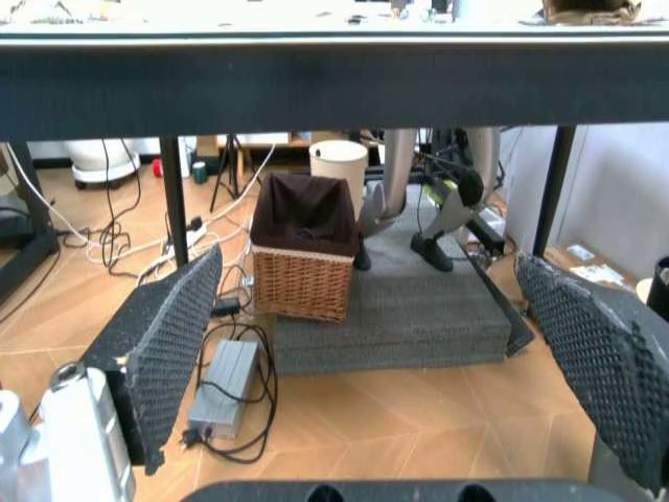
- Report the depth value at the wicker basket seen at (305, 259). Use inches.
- roughly 39.2 inches
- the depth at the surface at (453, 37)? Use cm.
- roughly 20.0 centimetres
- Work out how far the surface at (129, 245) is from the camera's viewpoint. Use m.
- roughly 1.673 metres
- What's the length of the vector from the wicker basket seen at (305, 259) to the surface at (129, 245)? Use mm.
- roughly 1157 millimetres
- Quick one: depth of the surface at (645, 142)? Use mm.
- roughly 1066 millimetres
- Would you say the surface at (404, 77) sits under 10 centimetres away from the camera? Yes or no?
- no
